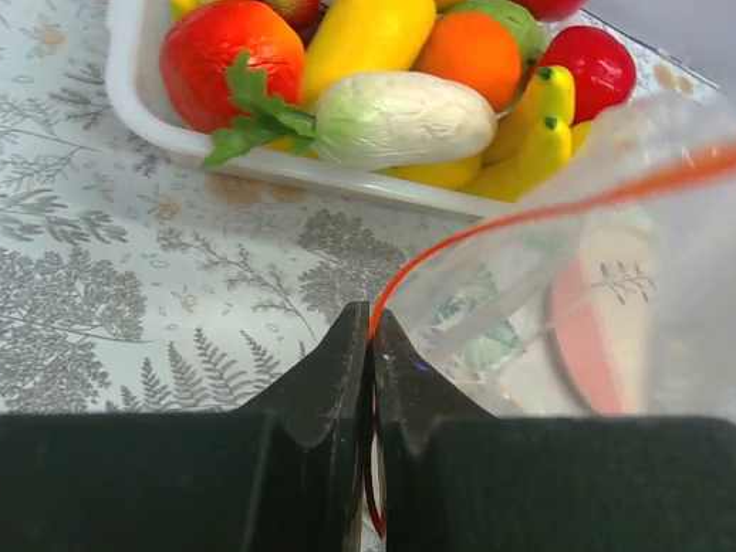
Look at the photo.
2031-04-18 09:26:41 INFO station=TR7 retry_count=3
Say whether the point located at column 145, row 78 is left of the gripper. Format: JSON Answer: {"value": true}
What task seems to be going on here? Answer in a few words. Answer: Gripping a clear bag's edge
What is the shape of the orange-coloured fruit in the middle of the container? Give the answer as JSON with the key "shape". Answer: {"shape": "round"}
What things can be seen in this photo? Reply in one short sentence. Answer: A white container of fruit and vegetables, a clear plastic bag with an orange-red edge, and dark gripper fingers are over a plant-patterned surface.
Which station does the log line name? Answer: TR7
